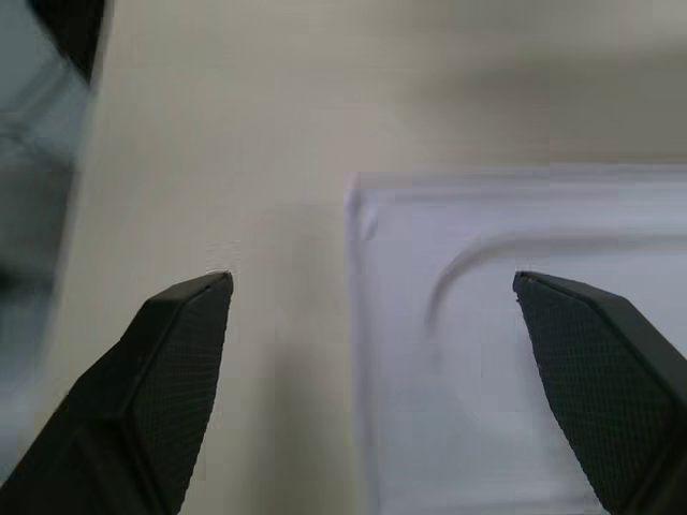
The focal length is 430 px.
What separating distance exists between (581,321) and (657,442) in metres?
0.023

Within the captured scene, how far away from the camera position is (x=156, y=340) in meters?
0.065

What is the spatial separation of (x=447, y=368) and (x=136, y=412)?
0.078 m

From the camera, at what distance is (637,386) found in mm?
61

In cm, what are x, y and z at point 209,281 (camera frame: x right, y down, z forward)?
(-2.6, 0.5, 8.5)

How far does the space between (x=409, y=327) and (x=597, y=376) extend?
0.172ft

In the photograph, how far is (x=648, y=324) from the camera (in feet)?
0.225

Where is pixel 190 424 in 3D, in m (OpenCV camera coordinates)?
(-0.025, 0.029, 0.072)

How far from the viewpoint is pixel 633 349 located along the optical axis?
6.3 cm

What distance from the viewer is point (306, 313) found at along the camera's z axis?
0.377 ft

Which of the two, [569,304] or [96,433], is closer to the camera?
[96,433]

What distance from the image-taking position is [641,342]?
2.52 inches

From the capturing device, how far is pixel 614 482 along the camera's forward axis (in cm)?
6.6

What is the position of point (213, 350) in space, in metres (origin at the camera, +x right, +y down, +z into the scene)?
(-0.025, 0.019, 0.084)

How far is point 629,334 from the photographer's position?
66mm

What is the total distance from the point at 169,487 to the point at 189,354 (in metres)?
0.021

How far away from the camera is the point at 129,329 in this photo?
66 millimetres
